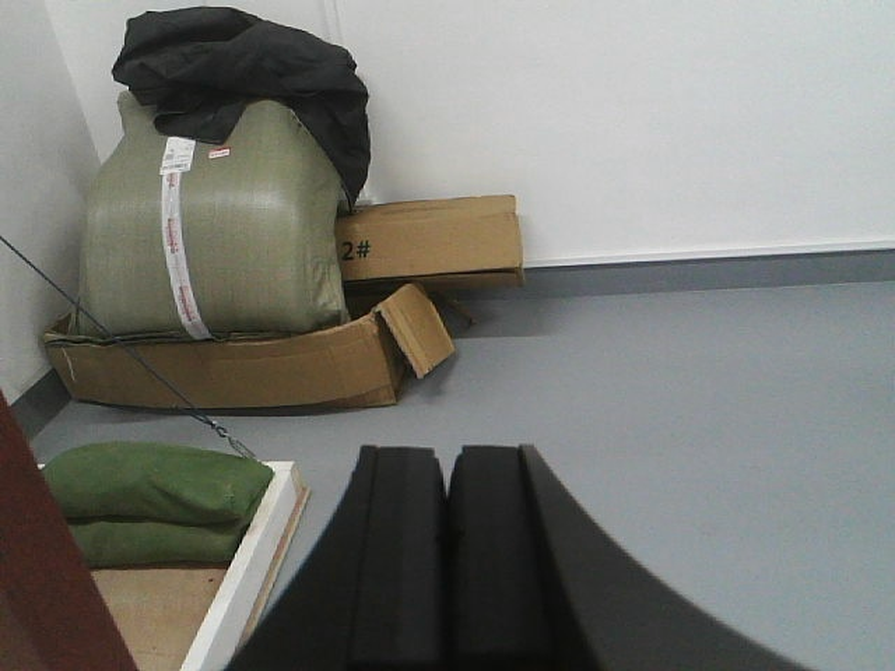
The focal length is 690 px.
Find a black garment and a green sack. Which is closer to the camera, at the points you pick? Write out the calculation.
Black garment: at (197, 62), depth ~ 161.6 cm
Green sack: at (147, 481), depth ~ 126.2 cm
Compare the depths: 126.2 < 161.6
Closer to the camera: green sack
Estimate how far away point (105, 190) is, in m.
1.621
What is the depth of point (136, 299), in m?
1.567
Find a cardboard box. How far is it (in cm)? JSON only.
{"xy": [457, 243], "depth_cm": 179.0}
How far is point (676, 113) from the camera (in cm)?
184.6
